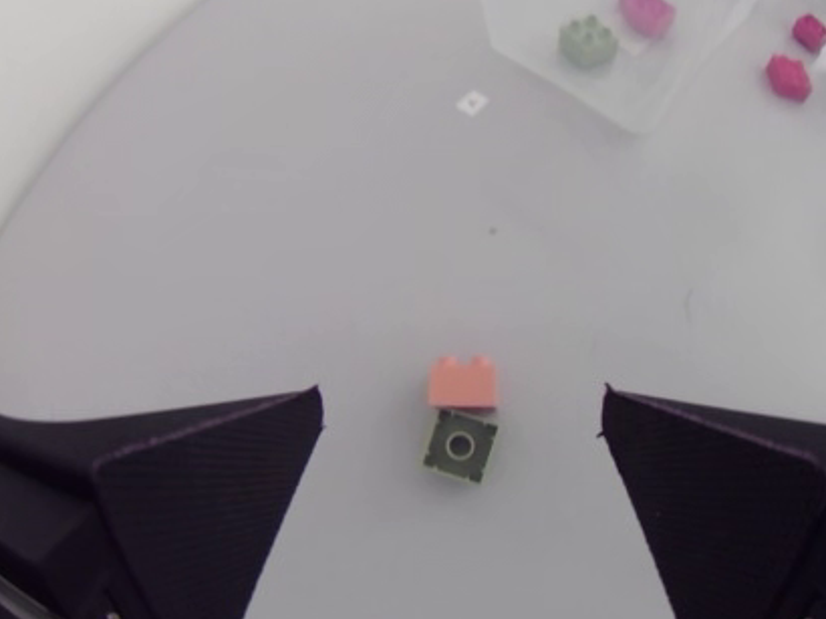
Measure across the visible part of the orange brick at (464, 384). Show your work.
Real size: about 3.1 cm
Opposite edges: (428, 384), (496, 384)
Size in the image = 496 - 428 = 68 px
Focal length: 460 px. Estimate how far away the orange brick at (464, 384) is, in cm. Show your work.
Depth = focal length * real size / size in the image = 460 * 3.1 / 68 = 21.0 cm
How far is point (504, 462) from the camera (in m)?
0.220
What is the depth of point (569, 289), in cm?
24.7
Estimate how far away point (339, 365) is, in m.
0.244
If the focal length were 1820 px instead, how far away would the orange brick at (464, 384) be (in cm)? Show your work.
Depth = focal length * real size / size in the image = 1820 * 3.1 / 68 = 83.0 cm
